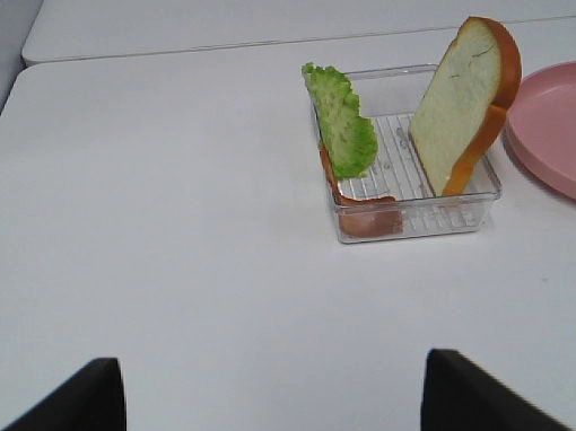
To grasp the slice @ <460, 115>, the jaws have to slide right.
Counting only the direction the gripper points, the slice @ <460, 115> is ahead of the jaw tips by 37 centimeters.
